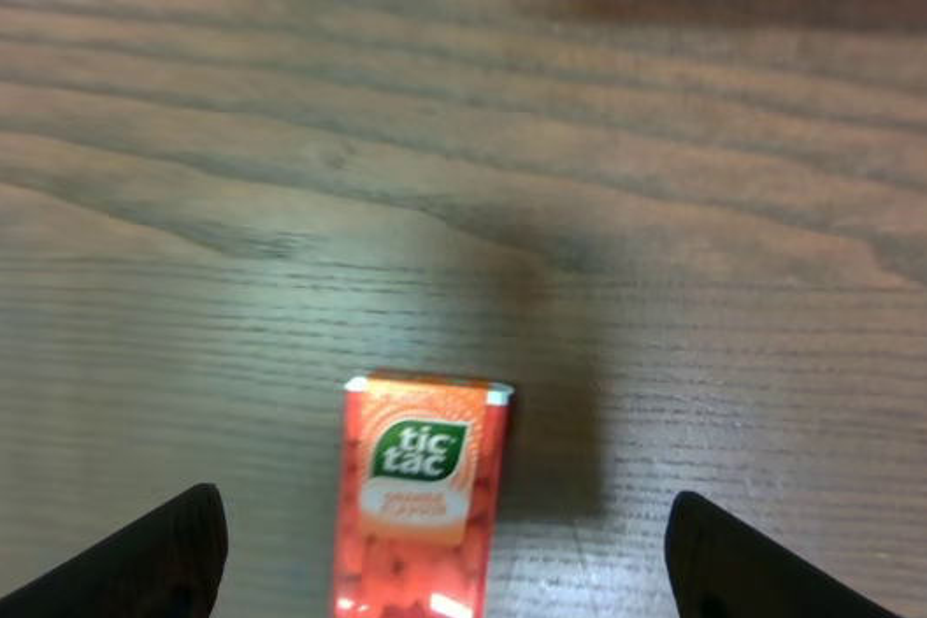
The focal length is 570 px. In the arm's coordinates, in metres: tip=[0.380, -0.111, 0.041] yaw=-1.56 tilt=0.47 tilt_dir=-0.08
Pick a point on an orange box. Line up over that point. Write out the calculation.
Orange box: at (423, 422)
Going straight down, the gripper lands at: (437, 470)
Gap right in the picture ≈ -0.003 m
Gap up in the picture ≈ 0.011 m
Picture right, in the arm's axes = (cos(yaw), sin(yaw)) = (cos(-1.56), sin(-1.56)) = (0.011, -1.000)
Picture up, in the arm's axes = (-sin(yaw), cos(yaw)) = (1.000, 0.011)
Move = gap right × picture right + gap up × picture up = -0.003 × (0.011, -1.000) + 0.011 × (1.000, 0.011) = (0.011, 0.003) m
Goal = tip + move = (0.380, -0.111) + (0.011, 0.003) = (0.391, -0.108) m
Distance to move = √(0.011² + 0.003²) = 0.011 m
Lined up already (within 0.02 m)? 0.011 < 0.02, so yes
